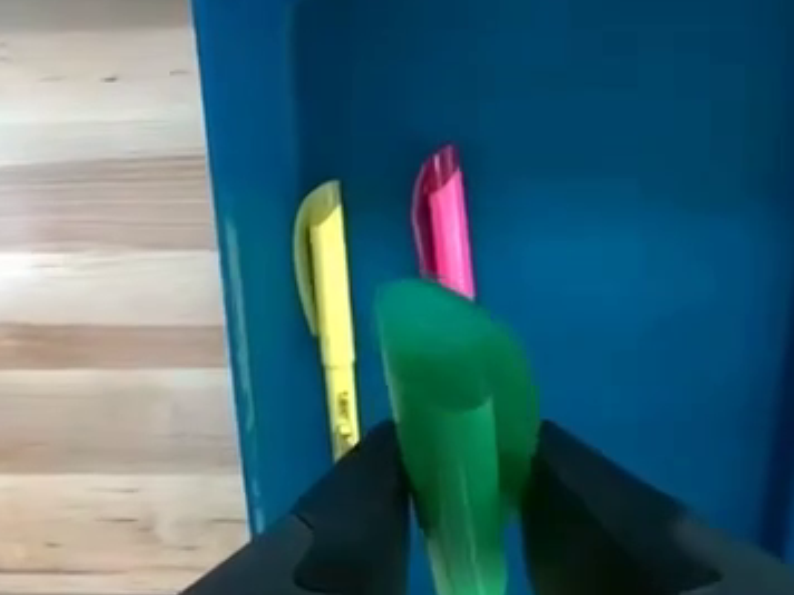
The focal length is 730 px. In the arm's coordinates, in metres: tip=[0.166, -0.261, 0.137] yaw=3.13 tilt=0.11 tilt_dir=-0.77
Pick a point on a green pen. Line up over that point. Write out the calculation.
Green pen: pixel (460, 457)
Going straight down, the gripper lands at: (470, 446)
Error right in the picture ≈ -0.002 m
Error up in the picture ≈ 0.007 m
Picture right, in the arm's axes = (cos(yaw), sin(yaw)) = (cos(3.13), sin(3.13)) = (-1.000, 0.012)
Picture up, in the arm's axes = (-sin(yaw), cos(yaw)) = (-0.012, -1.000)
Move = error right × picture right + error up × picture up = -0.002 × (-1.000, 0.012) + 0.007 × (-0.012, -1.000) = (0.002, -0.007) m
Target = tip + move = (0.166, -0.261) + (0.002, -0.007) = (0.168, -0.268) m
Length of the move = √(0.002² + (-0.007)²) = 0.007 m
Already lined up (within 0.02 m)? 0.007 < 0.02, so yes
